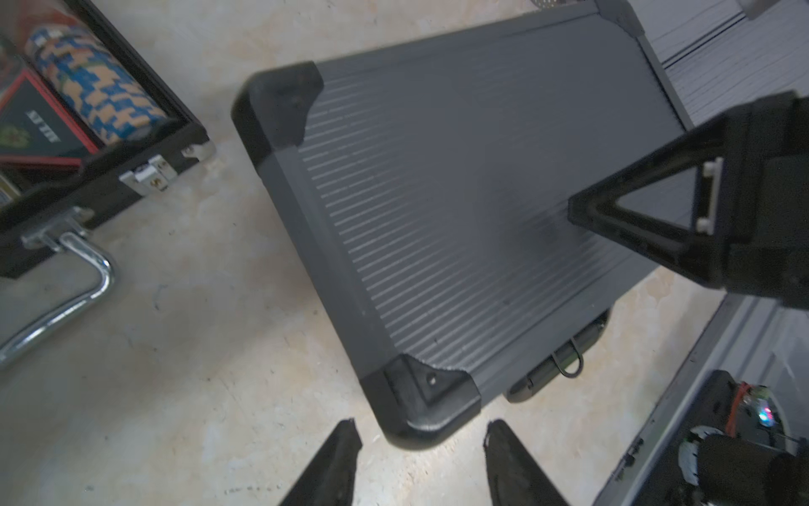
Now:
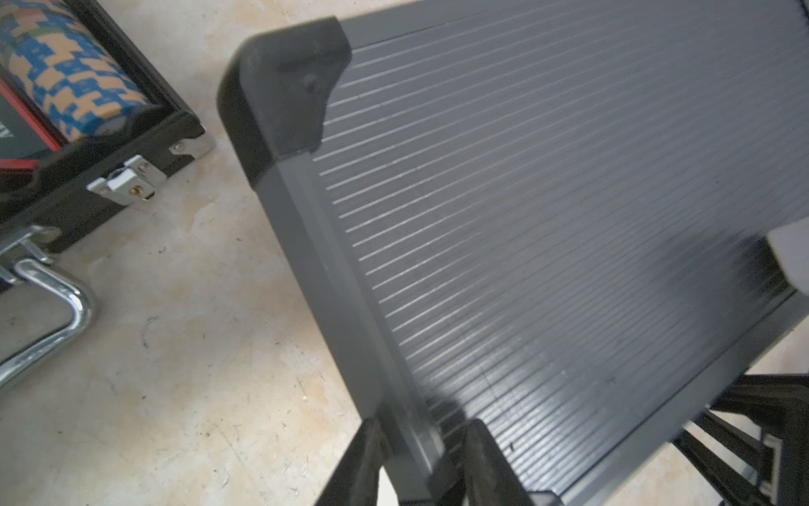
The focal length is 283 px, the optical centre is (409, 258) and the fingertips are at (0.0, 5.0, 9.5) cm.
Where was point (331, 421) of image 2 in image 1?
[311, 369]
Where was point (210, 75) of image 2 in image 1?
[213, 96]
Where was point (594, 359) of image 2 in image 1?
[495, 289]
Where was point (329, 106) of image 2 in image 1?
[309, 117]
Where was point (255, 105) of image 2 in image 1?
[260, 115]
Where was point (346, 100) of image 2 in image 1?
[320, 113]
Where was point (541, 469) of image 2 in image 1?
[457, 357]
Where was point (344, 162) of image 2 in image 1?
[320, 153]
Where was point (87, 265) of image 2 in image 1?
[109, 243]
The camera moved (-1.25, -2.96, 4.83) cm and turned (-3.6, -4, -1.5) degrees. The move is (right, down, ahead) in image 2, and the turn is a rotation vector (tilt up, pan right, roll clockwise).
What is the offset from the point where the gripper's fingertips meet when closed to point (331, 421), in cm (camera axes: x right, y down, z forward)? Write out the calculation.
In image 1: (311, 369)
Lens distortion: small
Corrected for the turn = (311, 369) rotated by (3.6, 4, 1.5) degrees = (332, 345)
Disparity in y = 345 - 421 = -76 px
Pixels from centre = 345 - 258 = 87 px
Depth = (focal length · move down - pixels from centre · move ahead) / disparity = (283 · (-2.96) - 87 · 4.83) / (-76) = (-837.68 - 420.21) / (-76) = -1257.89 / (-76) = 16.6 cm
Right of the camera ≈ -4.5 cm
Down from the camera ≈ 8.9 cm
Offset = (right, down, depth) - fingertips = (-4.5, 8.9, 16.6) - (0.0, 5.0, 9.5) = (-4.5, 3.9, 7.1) cm
Is that point where the fingertips would close? no
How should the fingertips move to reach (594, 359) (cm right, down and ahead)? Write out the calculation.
In image 1: (495, 289)
Lens distortion: small
Corrected for the turn = (495, 289) rotated by (3.6, 4, 1.5) degrees = (516, 274)
Disparity in y = 274 - 359 = -85 px
Pixels from centre = 274 - 258 = 16 px
Depth = (focal length · move down - pixels from centre · move ahead) / disparity = (283 · (-2.96) - 16 · 4.83) / (-85) = (-837.68 - 77.28) / (-85) = -914.96 / (-85) = 10.8 cm
Right of the camera ≈ 7.1 cm
Down from the camera ≈ 3.6 cm
Offset = (right, down, depth) - fingertips = (7.1, 3.6, 10.8) - (0.0, 5.0, 9.5) = (7.1, -1.4, 1.3) cm
Is that point where the fingertips would close? no
